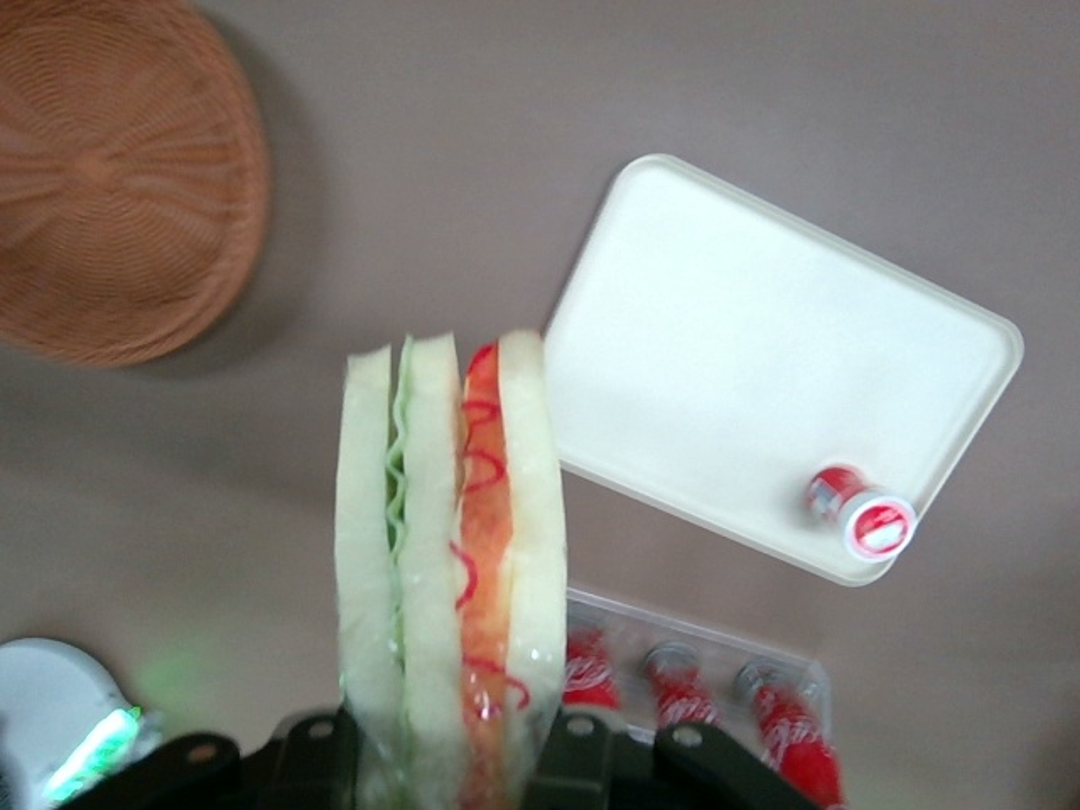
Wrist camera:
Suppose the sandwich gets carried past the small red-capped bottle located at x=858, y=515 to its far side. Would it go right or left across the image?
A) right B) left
A

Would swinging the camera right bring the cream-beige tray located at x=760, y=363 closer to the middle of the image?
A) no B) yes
B

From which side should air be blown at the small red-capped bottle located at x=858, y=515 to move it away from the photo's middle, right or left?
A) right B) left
B

